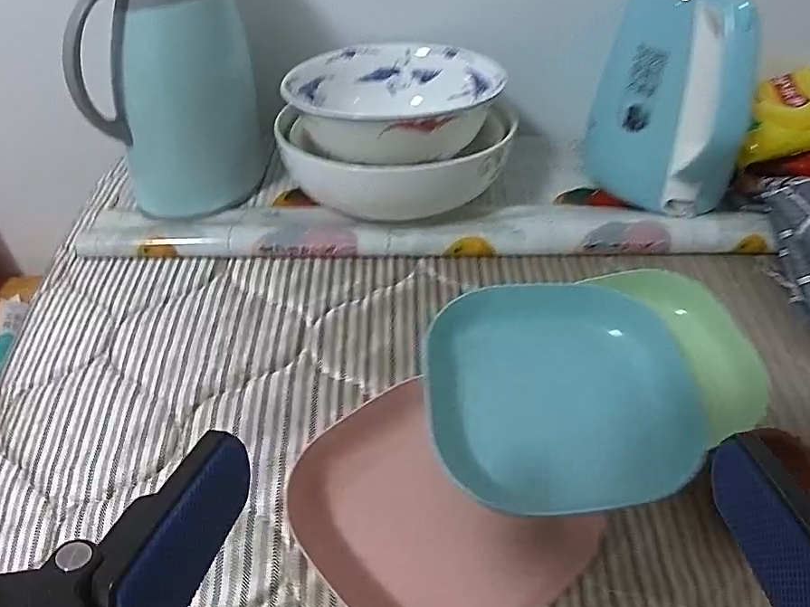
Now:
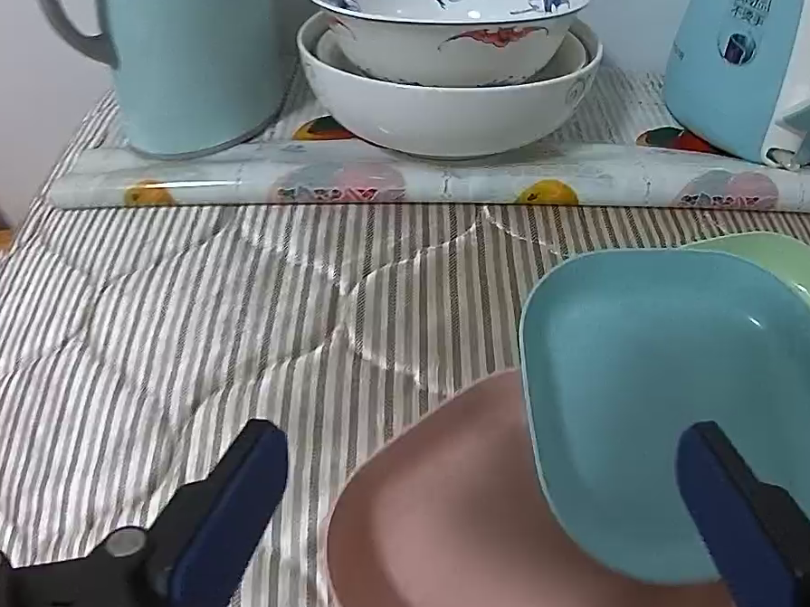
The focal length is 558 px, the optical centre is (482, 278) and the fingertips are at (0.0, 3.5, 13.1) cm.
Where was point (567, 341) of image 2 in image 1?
[465, 356]
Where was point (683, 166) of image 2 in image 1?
[587, 220]
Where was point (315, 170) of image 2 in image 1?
[288, 231]
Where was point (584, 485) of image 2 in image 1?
[477, 462]
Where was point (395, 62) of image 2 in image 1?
[347, 146]
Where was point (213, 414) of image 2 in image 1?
[208, 413]
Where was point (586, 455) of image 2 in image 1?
[480, 439]
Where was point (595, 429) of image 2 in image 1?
[489, 419]
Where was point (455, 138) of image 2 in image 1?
[395, 206]
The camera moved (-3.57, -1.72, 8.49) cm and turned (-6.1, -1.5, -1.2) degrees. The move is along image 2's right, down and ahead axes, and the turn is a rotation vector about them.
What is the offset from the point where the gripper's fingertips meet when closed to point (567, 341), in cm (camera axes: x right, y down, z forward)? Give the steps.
In image 1: (465, 356)
Lens distortion: small
With the camera's turn undone = (465, 356) rotated by (6.1, 1.5, 1.2) degrees = (479, 296)
Parallax in x = 479 − 567 = -88 px
Pixels from centre = 479 − 482 = -3 px
Depth = (focal length × move right − pixels from centre × move ahead) ÷ parallax = (558 × (-3.57) − (-3) × 8.49) ÷ (-88) = (-1992.06 − (-25.47)) ÷ (-88) = -1966.59 ÷ (-88) = 22.3 cm
Right of the camera = (x − centre x) × depth ÷ focal length = (567 − 482) × 22.3 ÷ 558 = 3.4 cm
Down from the camera = (y − centre y) × depth ÷ focal length = (341 − 278) × 22.3 ÷ 558 = 2.5 cm
From the fingertips = (right, down, depth) − fingertips = (3.4, 2.5, 22.3) − (0.0, 3.5, 13.1) = (3.4, -1.0, 9.2) cm
Between the fingers? no
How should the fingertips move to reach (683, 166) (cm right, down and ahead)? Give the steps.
In image 1: (587, 220)
Lens distortion: too large to triangulate
Depth by eye ≈ 33.4 cm
Right of the camera ≈ 12.8 cm
Down from the camera ≈ -7.1 cm
From the fingertips = (right, down, depth) − fingertips = (12.8, -7.1, 33.4) − (0.0, 3.5, 13.1) = (12.8, -10.6, 20.3) cm
Between the fingers? no
